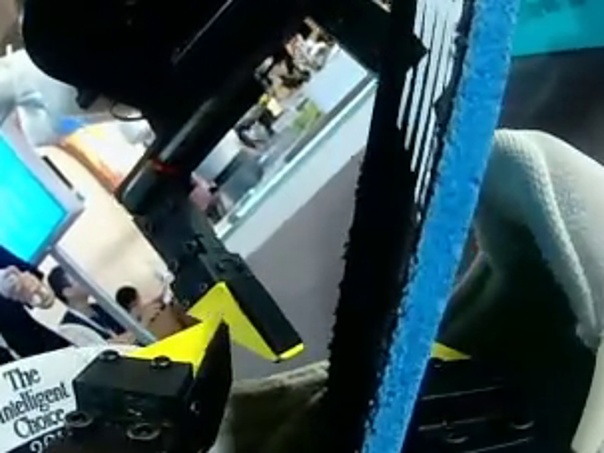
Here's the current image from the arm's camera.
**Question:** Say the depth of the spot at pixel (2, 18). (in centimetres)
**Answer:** About 364.3 cm from the camera.

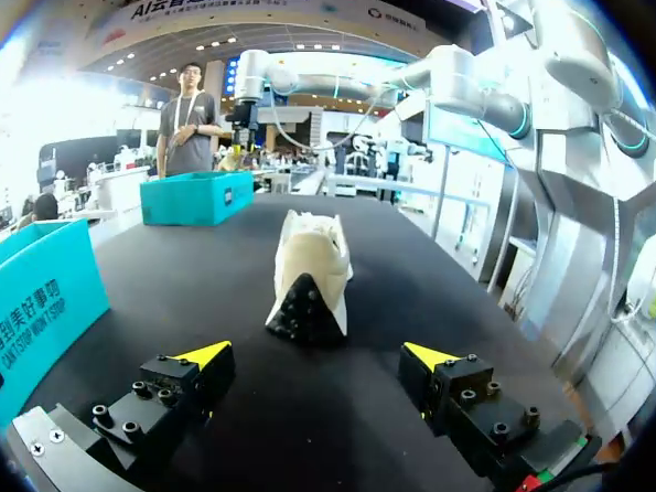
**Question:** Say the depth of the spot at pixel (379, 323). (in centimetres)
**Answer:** About 28.7 cm from the camera.

